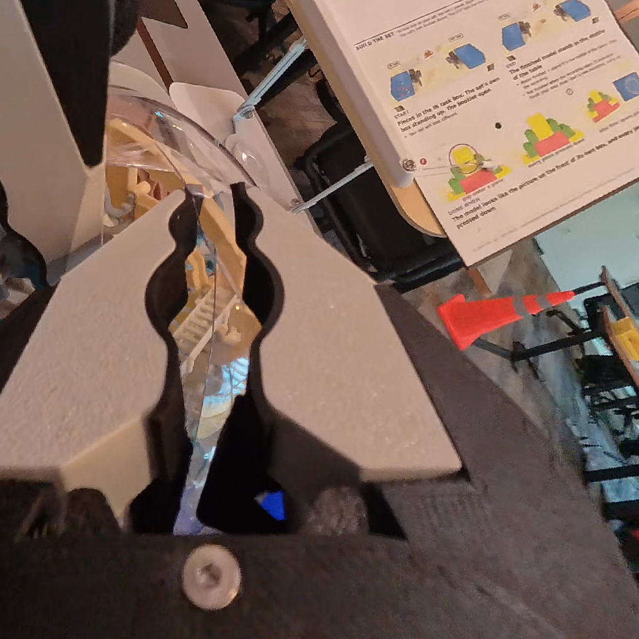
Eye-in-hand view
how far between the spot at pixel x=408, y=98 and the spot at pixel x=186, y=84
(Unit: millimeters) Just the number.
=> 245
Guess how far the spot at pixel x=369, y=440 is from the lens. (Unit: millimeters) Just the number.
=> 73
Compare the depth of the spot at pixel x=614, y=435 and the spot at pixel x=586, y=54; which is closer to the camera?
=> spot at pixel x=586, y=54
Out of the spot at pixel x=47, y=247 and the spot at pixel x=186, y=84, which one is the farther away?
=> spot at pixel x=186, y=84
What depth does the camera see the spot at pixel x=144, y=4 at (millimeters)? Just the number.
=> 503
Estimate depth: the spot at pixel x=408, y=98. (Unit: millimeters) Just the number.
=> 467
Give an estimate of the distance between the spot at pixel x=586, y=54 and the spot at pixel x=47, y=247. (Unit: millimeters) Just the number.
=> 588
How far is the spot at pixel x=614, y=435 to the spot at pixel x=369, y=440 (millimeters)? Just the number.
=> 6637
